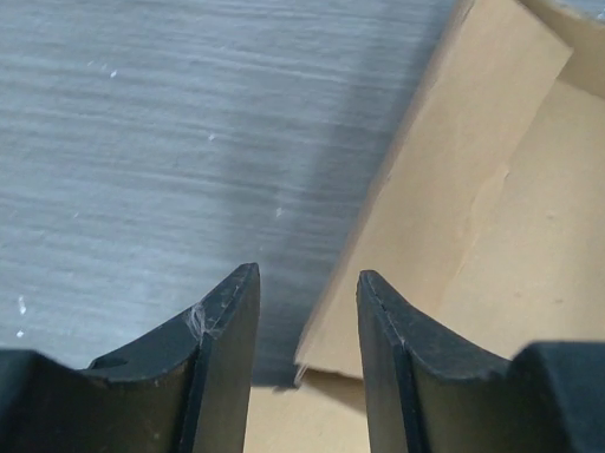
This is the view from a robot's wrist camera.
Input: Camera-to-pixel (96,245) range, in cm? Digits only.
Output: 26.7
Input: Let me know the depth of pixel (261,332). (Unit: cm) Digits only.
Output: 26.4
Input: Tell me how far it is between pixel (261,332) and pixel (4,6). (Unit: cm) Digits only.
Output: 23.5
Input: the depth at pixel (25,165), in cm? Digits only.
Output: 26.6
Input: At what distance from the camera does pixel (600,166) appear, in cm? Digits only.
Output: 24.2
Input: Looking at this photo, what's the depth of pixel (189,144), in cm? Digits only.
Output: 25.8
Input: Please tell me the depth of pixel (272,401) as seen from the camera. (Unit: cm) Digits only.
Output: 26.6
Input: Estimate the distance from the camera to pixel (4,6). (Unit: cm) Digits only.
Output: 26.0
